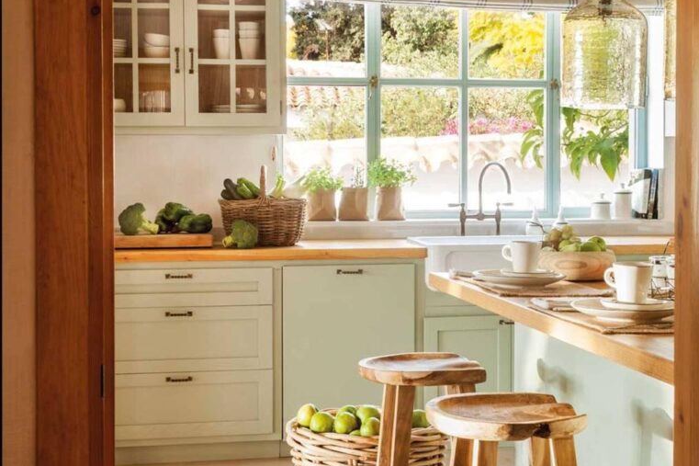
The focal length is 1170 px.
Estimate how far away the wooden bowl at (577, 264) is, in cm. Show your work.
Opposite edges: (540, 265), (612, 265)
Physical size: about 24.6 cm
Size in the image = 612 - 540 = 72 px
Distance from the camera = focal length * physical size / size in the image = 1170 * 24.6 / 72 = 399.8 cm
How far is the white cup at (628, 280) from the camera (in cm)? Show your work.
Opposite edges: (604, 280), (651, 280)
Physical size: about 12.5 cm
Size in the image = 651 - 604 = 47 px
Distance from the camera = focal length * physical size / size in the image = 1170 * 12.5 / 47 = 311.2 cm
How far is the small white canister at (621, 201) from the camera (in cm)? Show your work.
Opposite edges: (622, 186), (621, 219)
Physical size: about 17.5 cm
Size in the image = sqrt((622 - 621)^2 + (219 - 186)^2) = 33 px
Distance from the camera = focal length * physical size / size in the image = 1170 * 17.5 / 33 = 620.5 cm
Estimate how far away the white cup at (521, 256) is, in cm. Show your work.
Opposite edges: (501, 252), (540, 252)
Physical size: about 12.7 cm
Size in the image = 540 - 501 = 39 px
Distance from the camera = focal length * physical size / size in the image = 1170 * 12.7 / 39 = 381.0 cm
